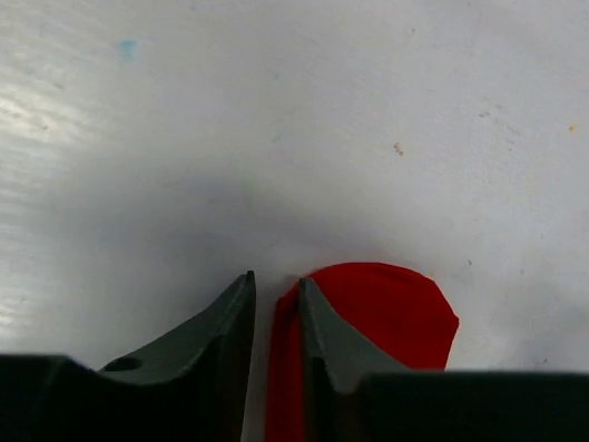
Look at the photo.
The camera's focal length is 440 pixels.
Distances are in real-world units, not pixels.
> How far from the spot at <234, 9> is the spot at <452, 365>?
173 mm
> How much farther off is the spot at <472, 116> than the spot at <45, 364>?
155 mm
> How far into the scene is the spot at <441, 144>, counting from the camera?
183 mm
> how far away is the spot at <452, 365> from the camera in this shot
198 mm
